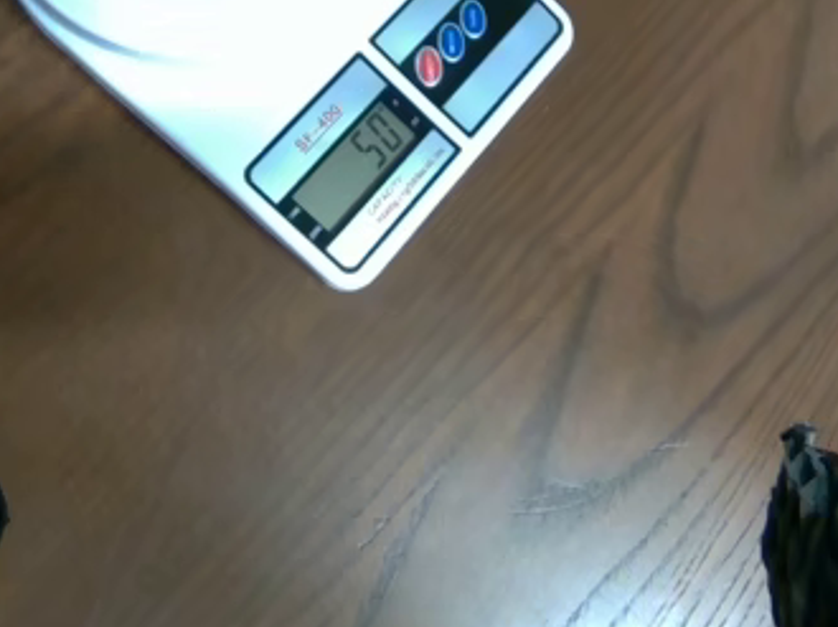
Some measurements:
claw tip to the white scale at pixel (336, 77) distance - 23 cm
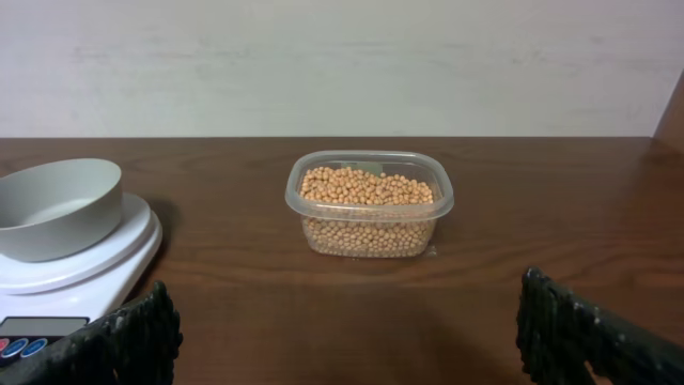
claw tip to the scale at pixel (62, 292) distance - 30 cm
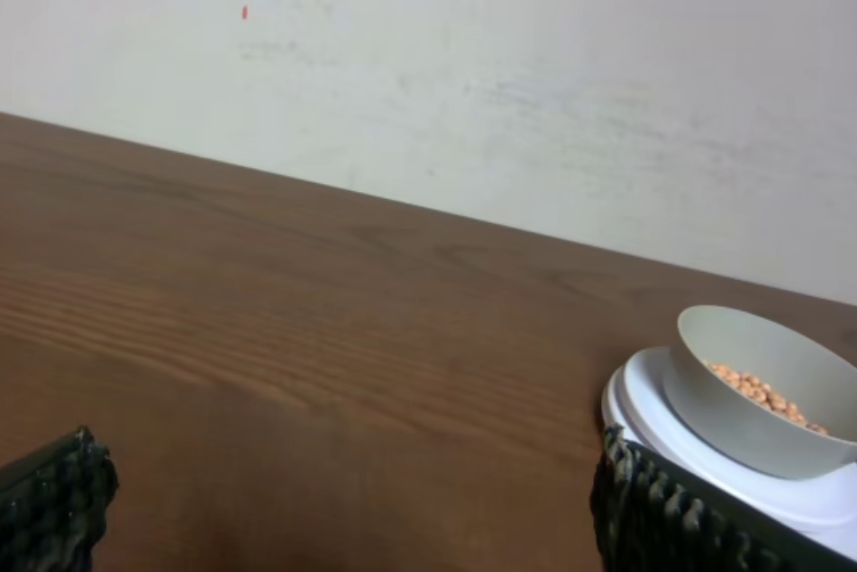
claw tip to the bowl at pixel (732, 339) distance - 36 cm
